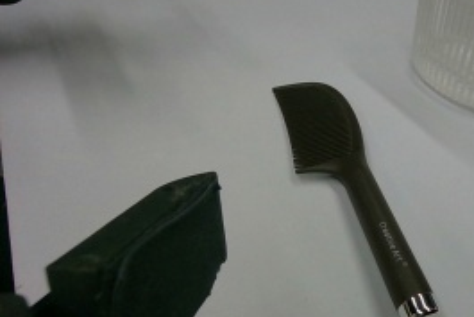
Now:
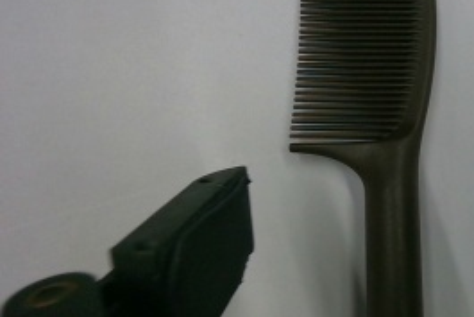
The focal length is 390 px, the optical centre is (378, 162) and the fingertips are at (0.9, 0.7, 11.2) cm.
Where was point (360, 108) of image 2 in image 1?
[327, 146]
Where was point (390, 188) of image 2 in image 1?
[357, 175]
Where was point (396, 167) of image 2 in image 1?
[356, 165]
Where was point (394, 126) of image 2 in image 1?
[348, 149]
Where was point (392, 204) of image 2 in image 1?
[359, 178]
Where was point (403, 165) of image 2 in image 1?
[360, 163]
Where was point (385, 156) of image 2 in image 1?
[348, 161]
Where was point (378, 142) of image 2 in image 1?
[342, 156]
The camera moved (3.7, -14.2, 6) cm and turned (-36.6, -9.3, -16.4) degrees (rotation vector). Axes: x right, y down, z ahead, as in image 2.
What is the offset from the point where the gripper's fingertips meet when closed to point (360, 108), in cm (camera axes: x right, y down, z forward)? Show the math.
Same point in image 1: (327, 146)
Lens distortion: small
Corrected for the turn = (327, 146) rotated by (36.6, 9.3, 16.4) degrees = (439, -158)
Disparity in y = -158 - 108 = -266 px
Pixels from centre = -158 - 162 = -320 px
Depth = (focal length * move down - pixels from centre * move ahead) / disparity = (390 * (-14.2) - (-320) * 6) / (-266) = (-5538 - (-1920)) / (-266) = -3618 / (-266) = 13.6 cm
Right of the camera = (x - centre x) * depth / focal length = (360 - 378) * 13.6 / 390 = -0.6 cm
Down from the camera = (y - centre y) * depth / focal length = (108 - 162) * 13.6 / 390 = -1.9 cm
From the fingertips = (right, down, depth) - fingertips = (-0.6, -1.9, 13.6) - (0.9, 0.7, 11.2) = (-1.5, -2.6, 2.4) cm
Would the fingertips close on that exact spot? no
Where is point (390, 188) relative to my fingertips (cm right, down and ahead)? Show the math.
Same point in image 1: (357, 175)
Lens distortion: small
Corrected for the turn = (357, 175) rotated by (36.6, 9.3, 16.4) degrees = (463, -103)
Disparity in y = -103 - 188 = -291 px
Pixels from centre = -103 - 162 = -265 px
Depth = (focal length * move down - pixels from centre * move ahead) / disparity = (390 * (-14.2) - (-265) * 6) / (-291) = (-5538 - (-1590)) / (-291) = -3948 / (-291) = 13.6 cm
Right of the camera = (x - centre x) * depth / focal length = (390 - 378) * 13.6 / 390 = 0.4 cm
Down from the camera = (y - centre y) * depth / focal length = (188 - 162) * 13.6 / 390 = 0.9 cm
From the fingertips = (right, down, depth) - fingertips = (0.4, 0.9, 13.6) - (0.9, 0.7, 11.2) = (-0.5, 0.2, 2.4) cm
Would the fingertips close on that exact spot? no
